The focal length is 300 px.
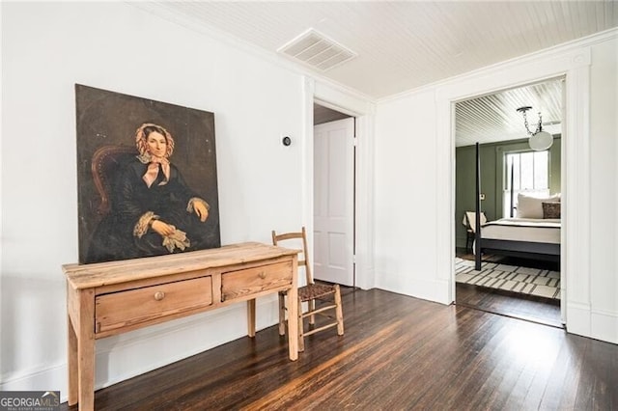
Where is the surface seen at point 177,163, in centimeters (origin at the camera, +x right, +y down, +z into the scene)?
(-94, -30, 217)

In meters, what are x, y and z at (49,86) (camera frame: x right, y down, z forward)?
(-1.49, -0.69, 1.74)

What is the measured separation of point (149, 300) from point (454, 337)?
239 centimetres

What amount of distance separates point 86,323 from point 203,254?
781 mm

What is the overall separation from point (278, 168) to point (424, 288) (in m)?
2.28

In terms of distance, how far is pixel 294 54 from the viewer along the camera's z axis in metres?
2.81

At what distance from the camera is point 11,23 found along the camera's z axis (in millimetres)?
1632

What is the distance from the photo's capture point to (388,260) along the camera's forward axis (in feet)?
13.1

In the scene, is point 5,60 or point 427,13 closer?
point 5,60

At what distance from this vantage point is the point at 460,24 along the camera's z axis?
93.3 inches

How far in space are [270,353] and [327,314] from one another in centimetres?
94

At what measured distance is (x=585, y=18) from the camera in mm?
2324

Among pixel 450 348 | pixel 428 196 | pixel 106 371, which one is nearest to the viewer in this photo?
pixel 106 371

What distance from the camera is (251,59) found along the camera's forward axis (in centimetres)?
271

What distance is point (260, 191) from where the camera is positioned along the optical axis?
109 inches

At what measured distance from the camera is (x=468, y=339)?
101 inches

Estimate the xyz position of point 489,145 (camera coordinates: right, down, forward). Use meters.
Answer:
(4.43, -1.48, 7.45)

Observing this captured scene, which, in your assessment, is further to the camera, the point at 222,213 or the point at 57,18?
the point at 222,213

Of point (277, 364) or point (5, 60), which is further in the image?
point (277, 364)

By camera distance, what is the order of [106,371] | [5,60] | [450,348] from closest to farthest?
[5,60]
[106,371]
[450,348]

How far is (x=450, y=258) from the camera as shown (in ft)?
11.4

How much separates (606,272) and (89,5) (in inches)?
169

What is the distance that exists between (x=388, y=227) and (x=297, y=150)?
67.0 inches
